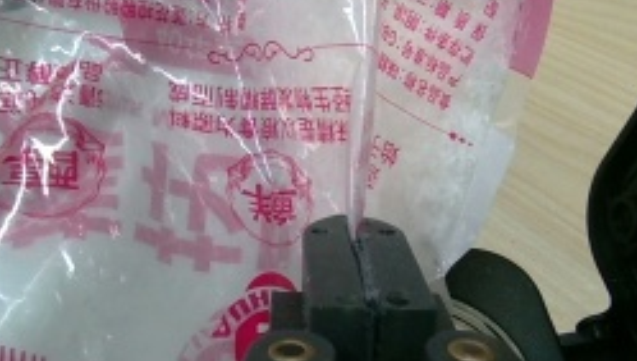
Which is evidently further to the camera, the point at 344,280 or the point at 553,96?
the point at 553,96

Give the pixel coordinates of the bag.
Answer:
[144, 152]

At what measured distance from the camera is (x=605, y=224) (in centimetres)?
12.6

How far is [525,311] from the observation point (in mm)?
119

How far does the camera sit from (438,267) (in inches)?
5.04

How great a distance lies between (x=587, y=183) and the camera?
0.249 metres

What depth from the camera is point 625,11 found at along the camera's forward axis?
12.46 inches

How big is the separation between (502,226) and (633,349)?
0.414 ft

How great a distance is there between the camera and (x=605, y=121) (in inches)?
10.62

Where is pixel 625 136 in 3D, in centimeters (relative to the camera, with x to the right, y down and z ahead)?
(6.3, -0.9, 11.6)

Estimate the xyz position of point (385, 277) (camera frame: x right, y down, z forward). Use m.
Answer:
(0.010, 0.015, 0.087)

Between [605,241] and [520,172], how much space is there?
0.449 ft

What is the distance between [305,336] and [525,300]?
66 millimetres

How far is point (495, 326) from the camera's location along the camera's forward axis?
11.3 cm

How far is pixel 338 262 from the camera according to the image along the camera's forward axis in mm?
92

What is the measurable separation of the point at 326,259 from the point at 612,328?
0.072m
